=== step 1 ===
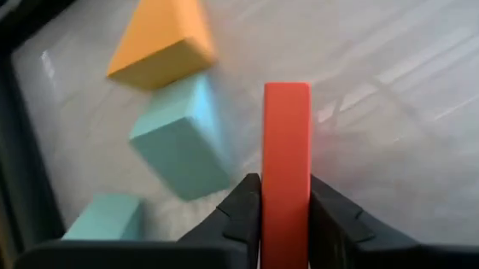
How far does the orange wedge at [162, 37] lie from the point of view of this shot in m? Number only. 0.114
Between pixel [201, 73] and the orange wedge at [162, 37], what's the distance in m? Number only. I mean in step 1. 0.026
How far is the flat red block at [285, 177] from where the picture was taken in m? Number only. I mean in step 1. 0.081
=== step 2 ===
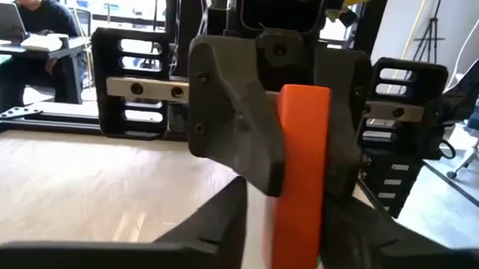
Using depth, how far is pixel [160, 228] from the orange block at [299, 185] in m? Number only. 0.348
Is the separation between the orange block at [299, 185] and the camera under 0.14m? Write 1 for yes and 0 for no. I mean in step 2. 1
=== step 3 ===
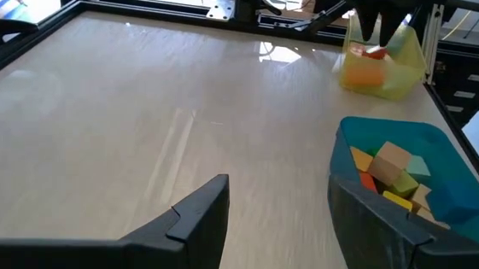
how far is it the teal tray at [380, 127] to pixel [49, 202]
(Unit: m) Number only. 0.382
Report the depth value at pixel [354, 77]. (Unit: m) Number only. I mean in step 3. 0.468
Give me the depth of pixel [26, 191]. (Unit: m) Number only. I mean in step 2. 0.427
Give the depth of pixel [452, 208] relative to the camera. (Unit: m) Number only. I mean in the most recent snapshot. 0.258
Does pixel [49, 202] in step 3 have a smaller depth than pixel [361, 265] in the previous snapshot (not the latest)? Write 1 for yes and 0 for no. 0
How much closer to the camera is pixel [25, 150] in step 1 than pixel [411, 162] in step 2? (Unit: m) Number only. 0.509
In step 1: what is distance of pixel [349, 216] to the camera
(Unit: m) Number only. 0.069
